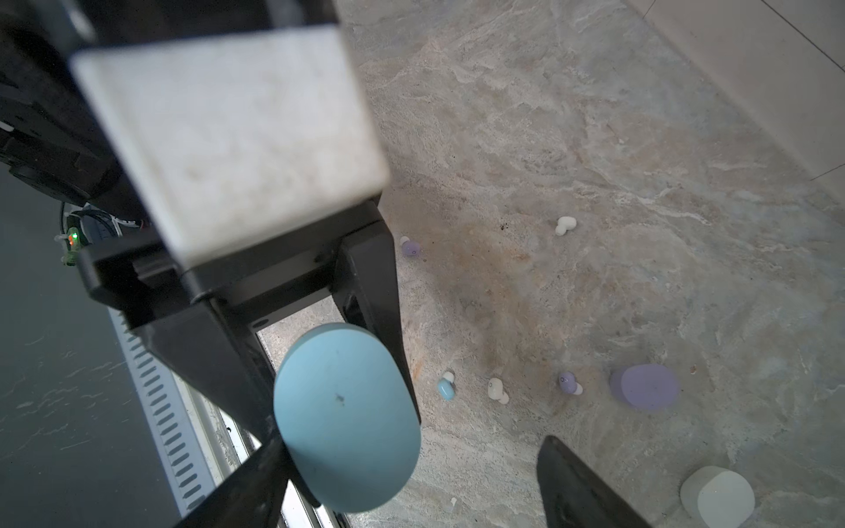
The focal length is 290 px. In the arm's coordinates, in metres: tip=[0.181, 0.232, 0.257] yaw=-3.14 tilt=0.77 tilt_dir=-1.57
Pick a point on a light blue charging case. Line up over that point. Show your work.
Light blue charging case: pixel (348, 416)
Where the gripper would land: (403, 452)
Error right in the image ≈ -0.018 m
Error up in the image ≈ 0.011 m
Image right, in the arm's axes = (cos(yaw), sin(yaw)) = (cos(-3.14), sin(-3.14)) = (-1.000, -0.002)
Image up, in the arm's axes = (-sin(yaw), cos(yaw)) = (0.002, -1.000)
Move = error right × image right + error up × image up = -0.018 × (-1.000, -0.002) + 0.011 × (0.002, -1.000) = (0.018, -0.011) m
Goal = tip + move = (0.181, 0.232) + (0.018, -0.011) = (0.199, 0.221) m
Length of the move = √(0.018² + (-0.011)²) = 0.021 m
Lined up before the move (within 0.02 m)? 0.021 ≥ 0.02, so no
